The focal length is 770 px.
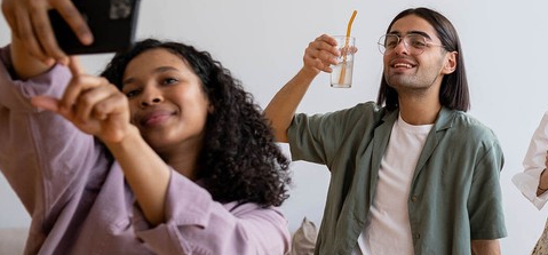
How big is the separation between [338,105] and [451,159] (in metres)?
1.61

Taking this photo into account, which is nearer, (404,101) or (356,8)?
(404,101)

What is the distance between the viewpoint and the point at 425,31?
2.10m

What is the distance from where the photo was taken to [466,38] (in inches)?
142

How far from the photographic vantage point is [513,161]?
11.9ft

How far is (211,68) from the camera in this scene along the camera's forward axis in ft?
4.34

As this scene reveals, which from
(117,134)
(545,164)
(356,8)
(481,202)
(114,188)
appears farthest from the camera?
(356,8)

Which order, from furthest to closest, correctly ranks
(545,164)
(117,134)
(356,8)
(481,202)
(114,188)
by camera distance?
(356,8) → (545,164) → (481,202) → (114,188) → (117,134)

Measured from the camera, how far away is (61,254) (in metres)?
1.06

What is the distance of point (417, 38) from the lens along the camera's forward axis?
6.84 ft

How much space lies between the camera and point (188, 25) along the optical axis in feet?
11.6

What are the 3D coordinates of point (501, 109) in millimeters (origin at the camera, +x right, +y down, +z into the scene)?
(1092, -87, 3634)

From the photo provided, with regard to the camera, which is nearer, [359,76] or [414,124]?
[414,124]

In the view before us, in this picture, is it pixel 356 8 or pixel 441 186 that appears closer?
pixel 441 186

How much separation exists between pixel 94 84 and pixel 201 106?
424 mm

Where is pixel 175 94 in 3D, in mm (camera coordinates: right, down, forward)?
(-149, -50, 1172)

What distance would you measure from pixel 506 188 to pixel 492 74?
544 mm

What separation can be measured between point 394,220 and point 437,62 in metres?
0.46

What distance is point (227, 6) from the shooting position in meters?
3.53

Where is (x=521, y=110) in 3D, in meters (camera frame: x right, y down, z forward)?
(1.19, -0.08, 3.63)

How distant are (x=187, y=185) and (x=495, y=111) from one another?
2.95 meters

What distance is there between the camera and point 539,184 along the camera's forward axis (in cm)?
243

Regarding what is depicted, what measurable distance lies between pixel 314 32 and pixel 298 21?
91 millimetres
